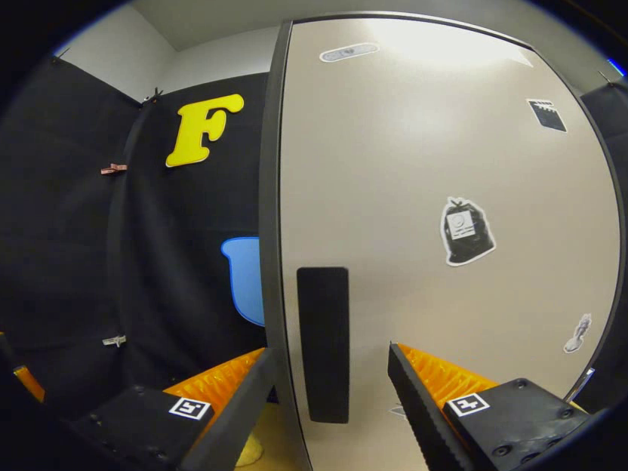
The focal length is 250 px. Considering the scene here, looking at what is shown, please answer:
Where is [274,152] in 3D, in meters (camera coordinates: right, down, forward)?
(-0.031, -0.072, 0.175)

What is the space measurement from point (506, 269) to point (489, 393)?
0.122m

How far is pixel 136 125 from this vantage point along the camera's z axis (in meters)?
0.674

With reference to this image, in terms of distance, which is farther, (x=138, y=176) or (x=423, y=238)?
(x=138, y=176)

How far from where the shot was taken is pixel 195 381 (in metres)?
0.086

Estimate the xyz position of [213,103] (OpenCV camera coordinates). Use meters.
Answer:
(-0.374, -0.551, 0.717)

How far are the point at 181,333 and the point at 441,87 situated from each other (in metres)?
0.848

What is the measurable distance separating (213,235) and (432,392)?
2.196 feet

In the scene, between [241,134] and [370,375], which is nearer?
[370,375]

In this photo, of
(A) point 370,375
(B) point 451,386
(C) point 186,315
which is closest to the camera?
(B) point 451,386

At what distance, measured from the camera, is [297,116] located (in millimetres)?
177

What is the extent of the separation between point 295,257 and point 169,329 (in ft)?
2.275

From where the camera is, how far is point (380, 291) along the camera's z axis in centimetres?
15.7

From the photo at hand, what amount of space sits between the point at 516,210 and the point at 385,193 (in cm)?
10.8

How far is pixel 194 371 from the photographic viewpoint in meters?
0.606

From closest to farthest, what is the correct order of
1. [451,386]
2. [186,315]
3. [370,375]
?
[451,386] → [370,375] → [186,315]

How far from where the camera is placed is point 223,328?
643 millimetres

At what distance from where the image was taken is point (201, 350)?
24.47 inches

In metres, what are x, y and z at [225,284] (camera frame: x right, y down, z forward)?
(-0.256, 0.159, 0.653)

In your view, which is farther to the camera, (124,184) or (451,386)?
(124,184)

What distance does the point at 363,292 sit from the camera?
158 mm

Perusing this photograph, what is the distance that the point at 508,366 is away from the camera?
5.08 inches

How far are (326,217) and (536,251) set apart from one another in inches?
6.79
